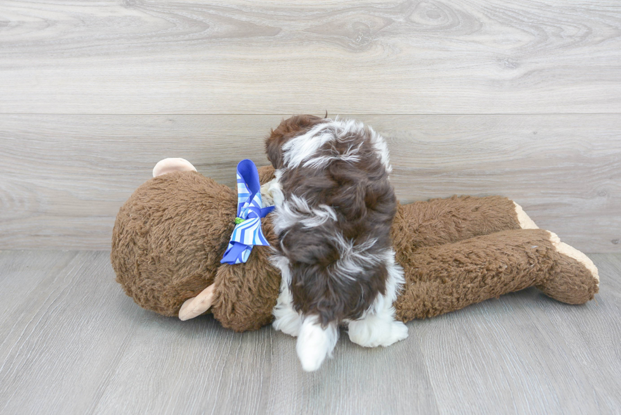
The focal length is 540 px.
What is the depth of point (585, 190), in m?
0.741
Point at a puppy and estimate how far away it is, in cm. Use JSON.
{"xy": [334, 235], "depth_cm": 53.6}
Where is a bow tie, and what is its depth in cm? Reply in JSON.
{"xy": [246, 216], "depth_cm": 58.4}
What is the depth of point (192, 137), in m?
0.713
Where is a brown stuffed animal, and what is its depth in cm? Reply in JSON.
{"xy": [248, 292], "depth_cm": 57.5}
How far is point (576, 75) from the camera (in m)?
0.686
